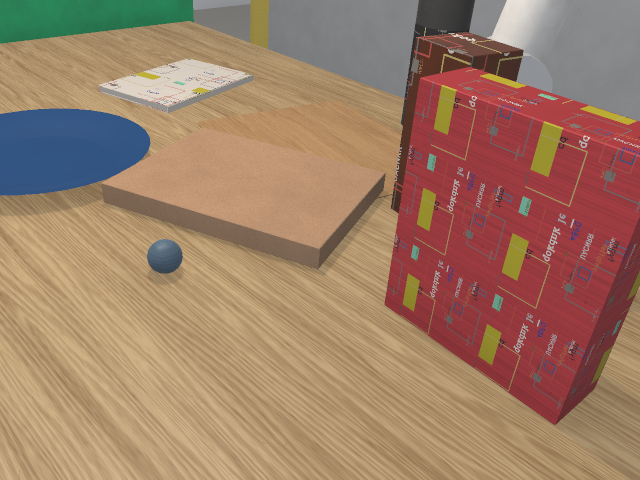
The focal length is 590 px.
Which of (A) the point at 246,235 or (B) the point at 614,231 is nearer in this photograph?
(B) the point at 614,231

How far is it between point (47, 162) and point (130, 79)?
313mm

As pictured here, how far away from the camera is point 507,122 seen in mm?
377

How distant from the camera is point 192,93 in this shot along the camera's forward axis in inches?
36.90

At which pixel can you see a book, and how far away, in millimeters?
[175,84], 969 millimeters

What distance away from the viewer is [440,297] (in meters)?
0.470

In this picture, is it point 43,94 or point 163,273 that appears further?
point 43,94

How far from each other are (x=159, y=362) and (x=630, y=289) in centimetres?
33.7

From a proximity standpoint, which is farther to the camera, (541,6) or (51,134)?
(51,134)

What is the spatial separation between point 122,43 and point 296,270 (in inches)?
33.40

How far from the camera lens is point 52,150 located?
742 millimetres

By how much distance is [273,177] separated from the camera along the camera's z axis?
0.671 meters

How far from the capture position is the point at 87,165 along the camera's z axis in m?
0.714

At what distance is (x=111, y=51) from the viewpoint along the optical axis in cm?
114.2

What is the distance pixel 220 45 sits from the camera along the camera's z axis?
1.232 meters

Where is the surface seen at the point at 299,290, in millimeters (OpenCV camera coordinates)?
(-19, 46, 538)

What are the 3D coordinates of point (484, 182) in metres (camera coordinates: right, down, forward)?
(0.112, -0.039, 0.404)

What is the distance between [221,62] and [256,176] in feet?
1.780
